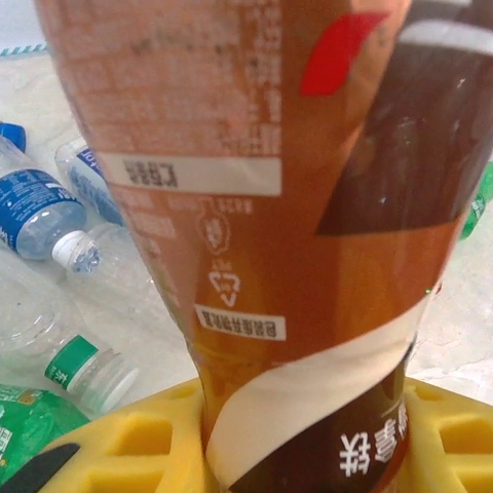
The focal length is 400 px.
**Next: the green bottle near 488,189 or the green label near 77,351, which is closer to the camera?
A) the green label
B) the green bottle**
A)

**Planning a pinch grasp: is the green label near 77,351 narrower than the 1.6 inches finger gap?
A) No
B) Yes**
B)

